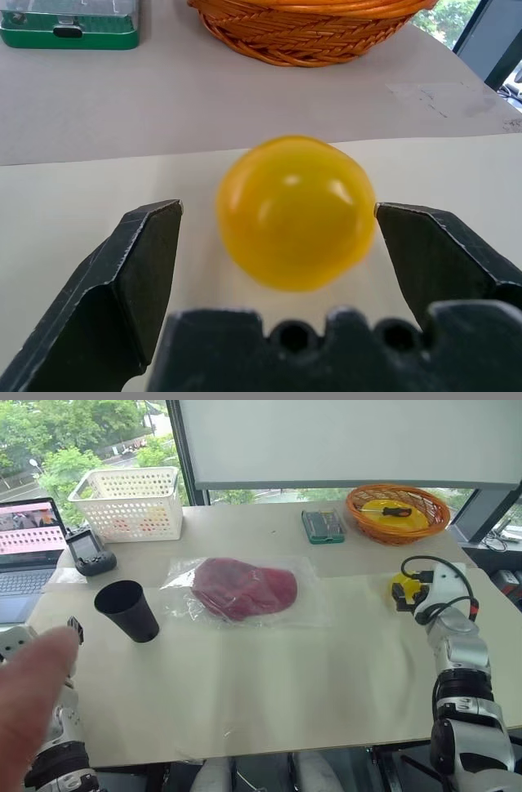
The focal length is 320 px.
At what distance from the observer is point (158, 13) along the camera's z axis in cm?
26.9

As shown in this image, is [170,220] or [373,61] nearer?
[170,220]

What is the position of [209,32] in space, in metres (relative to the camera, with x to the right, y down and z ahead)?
(-0.038, -0.129, 0.254)

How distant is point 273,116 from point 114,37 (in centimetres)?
12.7

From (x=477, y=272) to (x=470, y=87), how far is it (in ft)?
0.88

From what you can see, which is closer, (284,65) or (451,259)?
(451,259)

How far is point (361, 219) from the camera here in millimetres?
85

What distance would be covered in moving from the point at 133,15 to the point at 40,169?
0.15 meters

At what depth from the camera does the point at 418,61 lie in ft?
0.94

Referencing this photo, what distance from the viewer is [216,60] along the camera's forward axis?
233mm

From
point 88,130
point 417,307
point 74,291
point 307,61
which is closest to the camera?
point 74,291

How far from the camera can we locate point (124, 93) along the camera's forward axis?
0.642 ft

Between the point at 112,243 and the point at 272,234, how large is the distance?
0.152 feet

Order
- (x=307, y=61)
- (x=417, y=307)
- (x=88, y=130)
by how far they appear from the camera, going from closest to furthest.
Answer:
(x=417, y=307) → (x=88, y=130) → (x=307, y=61)

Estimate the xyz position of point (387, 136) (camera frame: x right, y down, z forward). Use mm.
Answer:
(83, -38, 204)

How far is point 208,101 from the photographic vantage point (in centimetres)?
20.1

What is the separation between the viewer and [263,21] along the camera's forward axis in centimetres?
21.0

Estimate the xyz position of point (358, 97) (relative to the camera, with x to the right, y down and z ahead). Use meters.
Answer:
(0.073, -0.070, 0.231)

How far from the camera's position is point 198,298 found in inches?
4.27

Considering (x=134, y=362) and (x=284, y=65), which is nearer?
(x=134, y=362)

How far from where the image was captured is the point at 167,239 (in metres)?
0.09

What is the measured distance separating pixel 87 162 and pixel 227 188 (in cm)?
9.9

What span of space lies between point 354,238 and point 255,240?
0.100 ft
